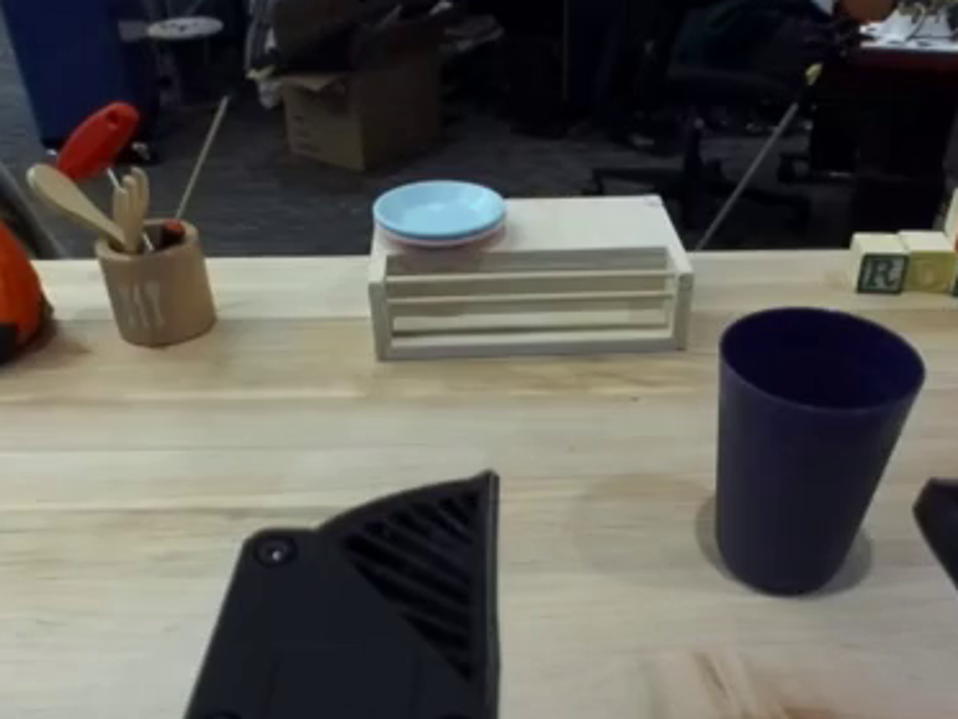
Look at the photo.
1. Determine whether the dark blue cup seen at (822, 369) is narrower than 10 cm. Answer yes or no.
yes
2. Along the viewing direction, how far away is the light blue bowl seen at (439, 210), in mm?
563 mm
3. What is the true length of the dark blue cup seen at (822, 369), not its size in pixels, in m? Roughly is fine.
0.12 m
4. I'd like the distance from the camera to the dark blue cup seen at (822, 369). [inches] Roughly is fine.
16 in
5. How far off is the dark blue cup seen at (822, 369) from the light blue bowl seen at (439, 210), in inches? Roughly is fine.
10 in
